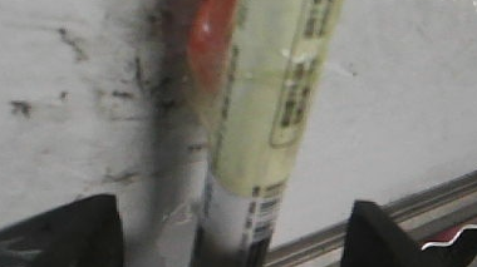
In a straight line, how far is the marker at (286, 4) from the fingertips? Tell me briefly.
Around 51 millimeters to the marker.

